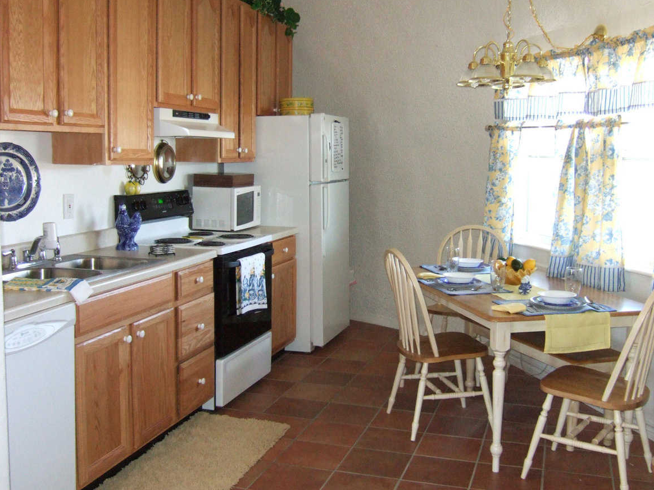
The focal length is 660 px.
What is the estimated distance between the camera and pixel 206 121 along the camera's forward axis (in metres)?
3.87

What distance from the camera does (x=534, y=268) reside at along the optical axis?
3407 mm

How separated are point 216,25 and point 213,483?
2582 millimetres

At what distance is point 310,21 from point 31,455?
394 centimetres

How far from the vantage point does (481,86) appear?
310cm

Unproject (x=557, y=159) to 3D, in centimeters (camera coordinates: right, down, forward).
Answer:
(139, -52, 396)

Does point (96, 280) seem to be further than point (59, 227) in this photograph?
No

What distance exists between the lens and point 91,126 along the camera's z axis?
2.92 m

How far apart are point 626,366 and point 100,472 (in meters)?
2.38

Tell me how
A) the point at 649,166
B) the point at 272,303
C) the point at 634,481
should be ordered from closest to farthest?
the point at 634,481, the point at 649,166, the point at 272,303

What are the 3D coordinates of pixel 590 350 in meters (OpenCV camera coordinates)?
(1.19, 0.48, 2.99)

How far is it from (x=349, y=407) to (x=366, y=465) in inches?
26.2

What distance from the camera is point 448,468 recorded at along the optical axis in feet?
9.68

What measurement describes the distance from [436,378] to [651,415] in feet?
3.88

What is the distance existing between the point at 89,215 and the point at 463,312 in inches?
76.2

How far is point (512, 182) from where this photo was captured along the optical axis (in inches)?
165

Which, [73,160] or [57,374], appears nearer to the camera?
[57,374]

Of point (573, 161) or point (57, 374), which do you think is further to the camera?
point (573, 161)

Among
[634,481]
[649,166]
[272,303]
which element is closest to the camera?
[634,481]

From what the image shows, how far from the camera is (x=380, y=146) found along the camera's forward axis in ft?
16.7

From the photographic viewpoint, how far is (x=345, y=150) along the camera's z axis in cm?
480

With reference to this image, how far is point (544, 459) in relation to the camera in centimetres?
304

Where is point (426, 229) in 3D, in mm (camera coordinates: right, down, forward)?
(747, -114, 4949)
